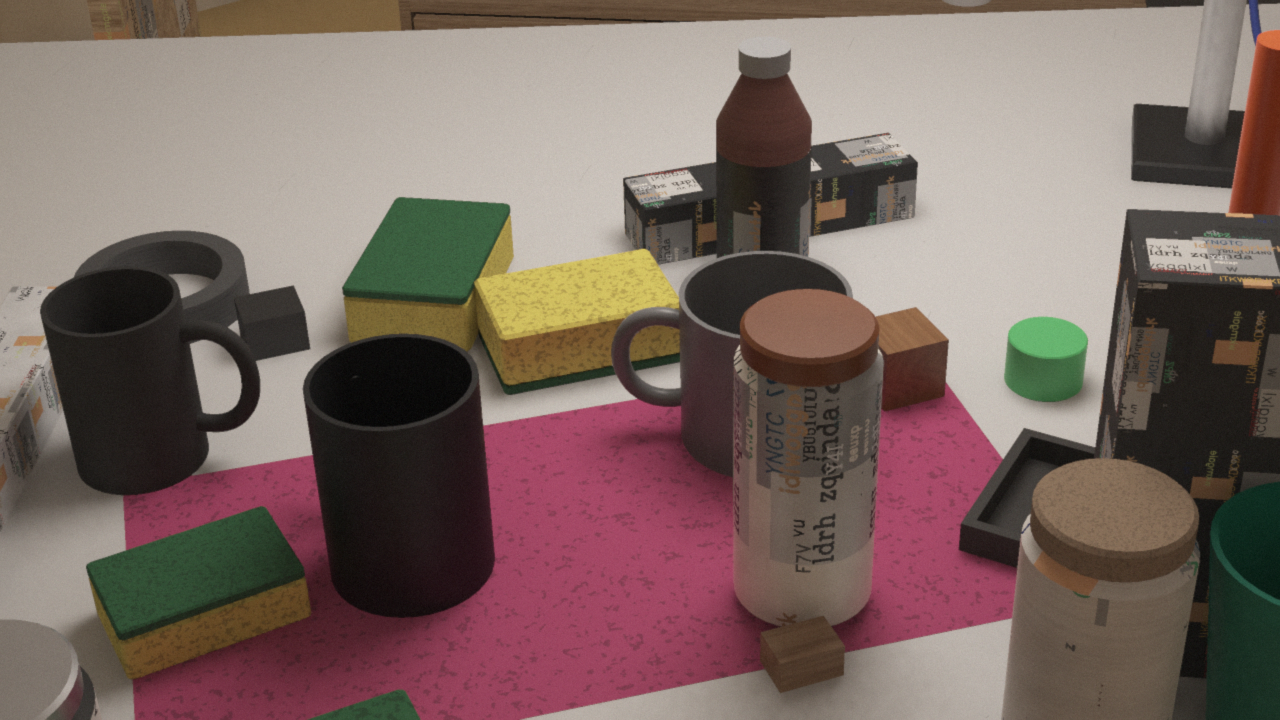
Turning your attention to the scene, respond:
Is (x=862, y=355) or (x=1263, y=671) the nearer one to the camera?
(x=1263, y=671)

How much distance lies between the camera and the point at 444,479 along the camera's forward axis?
2.788 feet

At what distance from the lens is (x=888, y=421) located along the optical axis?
1.010 m

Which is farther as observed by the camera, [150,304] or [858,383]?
[150,304]

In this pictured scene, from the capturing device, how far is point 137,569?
87.2 cm

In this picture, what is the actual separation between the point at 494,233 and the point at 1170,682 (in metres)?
0.527

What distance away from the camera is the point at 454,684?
2.771 ft

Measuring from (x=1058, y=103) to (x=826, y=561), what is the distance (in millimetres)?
611

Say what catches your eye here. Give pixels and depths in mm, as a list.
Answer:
- box [838,197]: 1174 mm

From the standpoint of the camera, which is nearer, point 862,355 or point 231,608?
point 862,355

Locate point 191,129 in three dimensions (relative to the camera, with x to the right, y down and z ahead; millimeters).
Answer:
(-325, -167, 1342)

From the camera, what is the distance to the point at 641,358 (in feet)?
3.460

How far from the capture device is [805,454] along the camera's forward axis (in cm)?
80.6

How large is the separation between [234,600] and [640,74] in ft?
2.172

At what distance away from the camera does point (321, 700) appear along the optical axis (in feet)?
2.750

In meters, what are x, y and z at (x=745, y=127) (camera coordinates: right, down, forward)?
(0.061, -0.133, 1.061)

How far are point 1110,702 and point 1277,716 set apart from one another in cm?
7.0

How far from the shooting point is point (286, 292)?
1.092 metres
